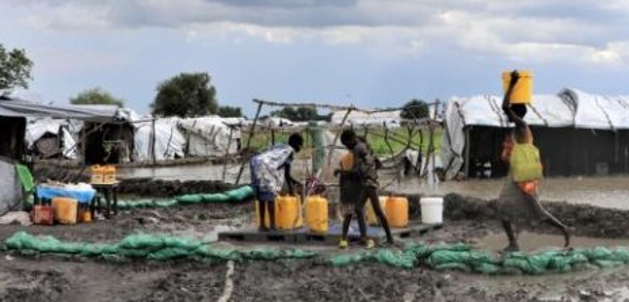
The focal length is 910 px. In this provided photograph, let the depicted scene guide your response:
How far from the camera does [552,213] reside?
13.7 m

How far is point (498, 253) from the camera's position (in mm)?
9732

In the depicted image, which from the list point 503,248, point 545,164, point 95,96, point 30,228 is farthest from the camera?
point 95,96

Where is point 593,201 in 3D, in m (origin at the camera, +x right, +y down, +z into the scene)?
(5.30, 0.95, 17.28)

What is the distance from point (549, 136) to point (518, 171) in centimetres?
1478

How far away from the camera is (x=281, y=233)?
1167 cm

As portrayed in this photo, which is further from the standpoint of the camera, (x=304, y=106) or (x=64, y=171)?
(x=64, y=171)

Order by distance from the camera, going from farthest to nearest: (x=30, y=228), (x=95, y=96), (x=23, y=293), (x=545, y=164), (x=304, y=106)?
(x=95, y=96)
(x=545, y=164)
(x=304, y=106)
(x=30, y=228)
(x=23, y=293)

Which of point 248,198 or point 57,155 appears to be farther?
point 57,155

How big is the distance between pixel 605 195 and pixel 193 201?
833cm

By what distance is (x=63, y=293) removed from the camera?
8.62m

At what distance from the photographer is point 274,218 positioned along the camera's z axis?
12.0 m

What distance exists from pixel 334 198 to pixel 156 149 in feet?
68.7

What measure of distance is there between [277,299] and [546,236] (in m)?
5.51

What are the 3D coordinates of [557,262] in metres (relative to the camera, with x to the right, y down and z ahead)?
(2.45, 1.12, 9.18)

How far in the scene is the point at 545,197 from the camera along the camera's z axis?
59.7ft

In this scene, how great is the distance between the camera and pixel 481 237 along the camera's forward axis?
12.3 m

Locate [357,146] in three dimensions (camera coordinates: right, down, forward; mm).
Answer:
(495, -47, 10564)

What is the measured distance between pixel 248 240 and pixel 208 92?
1924 inches

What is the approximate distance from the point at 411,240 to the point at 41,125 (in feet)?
80.1

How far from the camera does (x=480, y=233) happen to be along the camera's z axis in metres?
12.6

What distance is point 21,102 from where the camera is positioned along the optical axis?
47.4 feet

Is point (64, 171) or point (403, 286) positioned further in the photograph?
point (64, 171)
